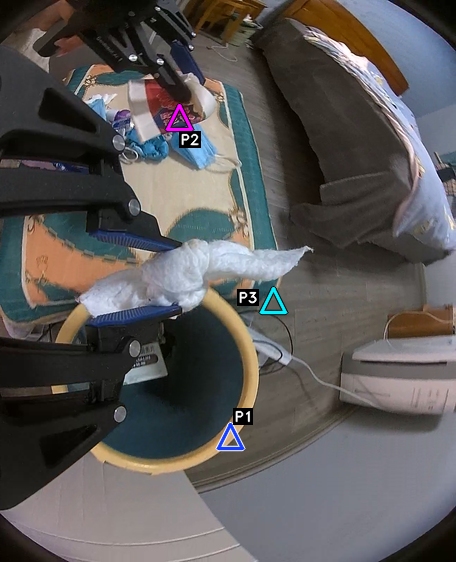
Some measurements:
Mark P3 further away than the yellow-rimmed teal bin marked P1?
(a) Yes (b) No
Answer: (a)
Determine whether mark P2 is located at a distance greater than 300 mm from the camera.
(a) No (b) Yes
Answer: (a)
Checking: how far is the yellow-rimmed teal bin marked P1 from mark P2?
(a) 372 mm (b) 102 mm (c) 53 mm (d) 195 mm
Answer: (a)
